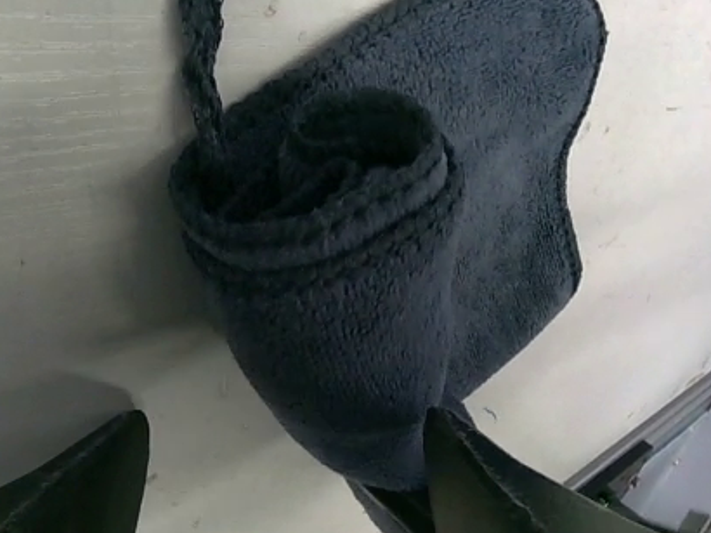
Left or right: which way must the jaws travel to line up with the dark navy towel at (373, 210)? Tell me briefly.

Pretty sure it's right.

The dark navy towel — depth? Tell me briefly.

About 0.111 m from the camera.

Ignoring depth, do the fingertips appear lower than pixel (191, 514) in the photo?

No.

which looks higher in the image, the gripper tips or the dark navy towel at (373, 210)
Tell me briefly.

In the image, the dark navy towel at (373, 210) appears higher than the gripper tips.

